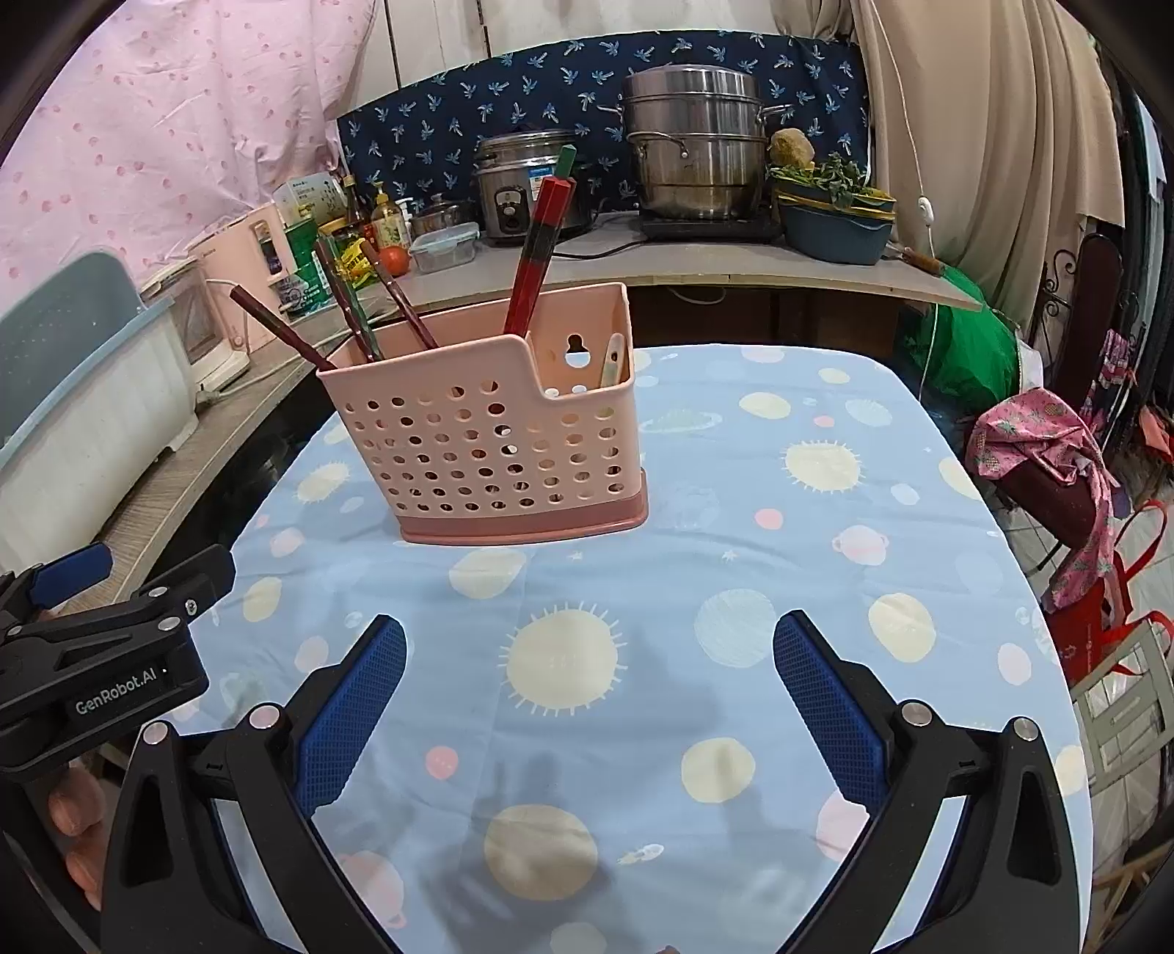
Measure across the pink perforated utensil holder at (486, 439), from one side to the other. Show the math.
Real size ≈ 15.8 cm
Opposite edges: (468, 306), (506, 543)
Size in pixels = √((506 − 468)² + (543 − 306)²) = 240 px
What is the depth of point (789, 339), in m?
0.778
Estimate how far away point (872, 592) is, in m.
0.230
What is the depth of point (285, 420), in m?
0.610
